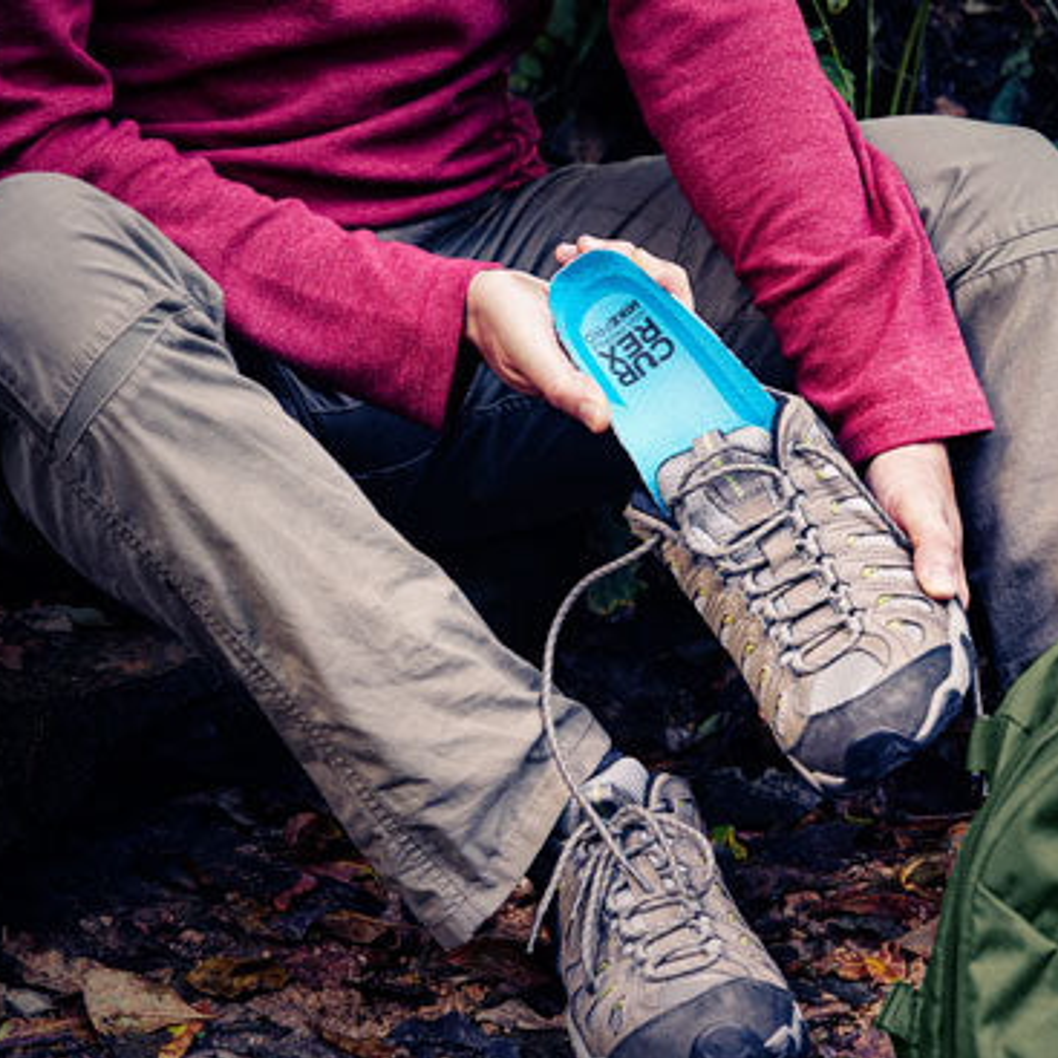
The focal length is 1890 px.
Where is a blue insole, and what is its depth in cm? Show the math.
Pixel: (652, 361)
Edges: (566, 269), (716, 430)
Size in the image = √((716 - 566)² + (430 - 269)²) = 220 px
Physical size ≈ 11.3 cm
Distance = focal length · physical size / size in the image = 1890 · 11.3 / 220 = 97.1 cm
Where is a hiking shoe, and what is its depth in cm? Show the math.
Pixel: (811, 595)
Edges: (707, 433), (912, 753)
Size in the image = √((912 - 707)² + (753 - 433)²) = 380 px
Physical size ≈ 18.3 cm
Distance = focal length · physical size / size in the image = 1890 · 18.3 / 380 = 91.0 cm
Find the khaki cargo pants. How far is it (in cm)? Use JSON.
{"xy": [350, 482], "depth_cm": 92.3}
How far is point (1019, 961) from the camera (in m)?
0.740
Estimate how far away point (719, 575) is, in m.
0.937
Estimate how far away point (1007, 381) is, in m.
0.975
